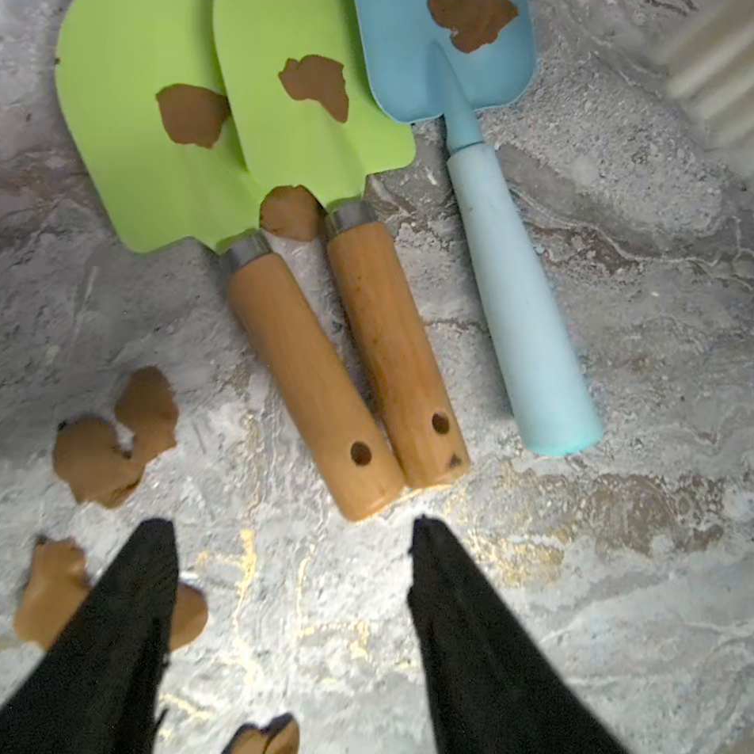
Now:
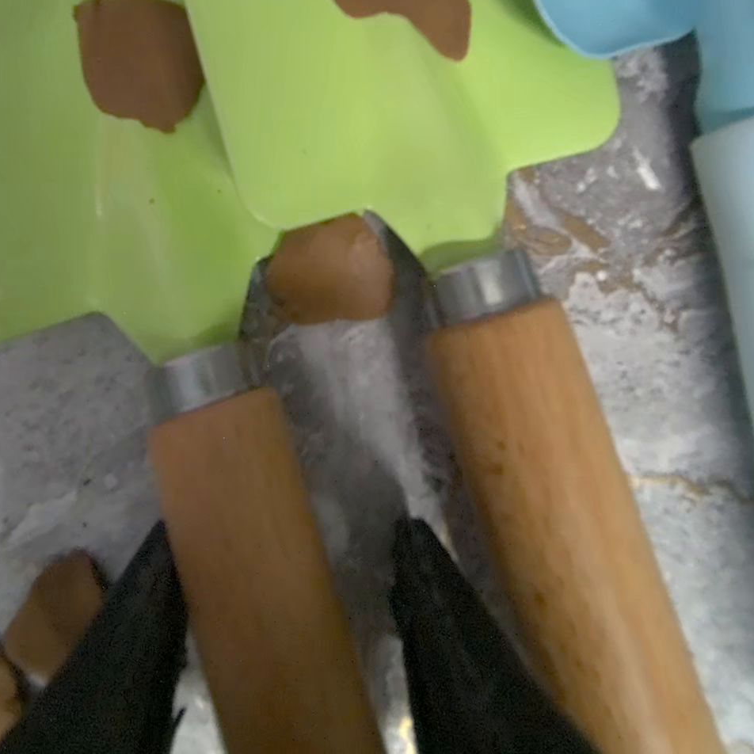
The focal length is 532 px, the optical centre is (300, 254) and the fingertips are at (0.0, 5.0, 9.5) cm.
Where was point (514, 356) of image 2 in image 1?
[363, 242]
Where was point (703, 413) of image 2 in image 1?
[462, 290]
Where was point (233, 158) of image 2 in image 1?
[245, 155]
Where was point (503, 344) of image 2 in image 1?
[359, 237]
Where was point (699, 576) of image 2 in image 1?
[466, 370]
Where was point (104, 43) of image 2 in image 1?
[172, 109]
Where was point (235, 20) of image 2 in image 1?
[245, 98]
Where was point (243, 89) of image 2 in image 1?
[248, 128]
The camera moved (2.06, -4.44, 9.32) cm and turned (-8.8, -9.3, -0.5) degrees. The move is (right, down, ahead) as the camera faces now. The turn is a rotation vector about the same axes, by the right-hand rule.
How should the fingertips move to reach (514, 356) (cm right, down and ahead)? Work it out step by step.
In image 1: (363, 242)
Lens distortion: small
With the camera's turn undone = (363, 242) rotated by (8.8, 9.3, 0.5) degrees = (455, 158)
Disparity in y = 158 − 356 = -198 px
Pixels from centre = 158 − 254 = -96 px
Depth = (focal length × move down − pixels from centre × move ahead) ÷ disparity = (532 × (-4.44) − (-96) × 9.32) ÷ (-198) = (-2362.08 − (-894.72)) ÷ (-198) = -1467.36 ÷ (-198) = 7.4 cm
Right of the camera = (x − centre x) × depth ÷ focal length = (514 − 300) × 7.4 ÷ 532 = 3.0 cm
Down from the camera = (y − centre y) × depth ÷ focal length = (356 − 254) × 7.4 ÷ 532 = 1.4 cm
Offset = (right, down, depth) − fingertips = (3.0, 1.4, 7.4) − (0.0, 5.0, 9.5) = (3.0, -3.6, -2.1) cm
If I closed now, would that point be between the fingertips? no
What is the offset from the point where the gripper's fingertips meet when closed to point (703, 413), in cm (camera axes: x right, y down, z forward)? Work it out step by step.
In image 1: (462, 290)
Lens distortion: small
With the camera's turn undone = (462, 290) rotated by (8.8, 9.3, 0.5) degrees = (563, 210)
Disparity in y = 210 − 413 = -203 px
Pixels from centre = 210 − 254 = -44 px
Depth = (focal length × move down − pixels from centre × move ahead) ÷ disparity = (532 × (-4.44) − (-44) × 9.32) ÷ (-203) = (-2362.08 − (-410.08)) ÷ (-203) = -1952 ÷ (-203) = 9.6 cm
Right of the camera ≈ 7.3 cm
Down from the camera ≈ 2.7 cm
Offset = (right, down, depth) − fingertips = (7.3, 2.7, 9.6) − (0.0, 5.0, 9.5) = (7.3, -2.3, 0.1) cm
If I closed now, would that point be between the fingertips? no
